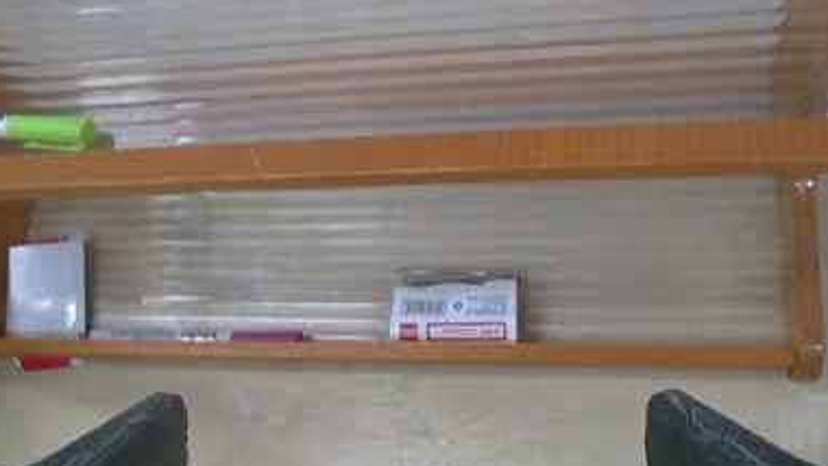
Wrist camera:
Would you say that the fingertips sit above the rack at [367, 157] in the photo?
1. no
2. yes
1. no

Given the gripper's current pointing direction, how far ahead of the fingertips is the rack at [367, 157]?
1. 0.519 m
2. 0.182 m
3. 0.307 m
2. 0.182 m

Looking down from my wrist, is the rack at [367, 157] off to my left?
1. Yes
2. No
1. Yes

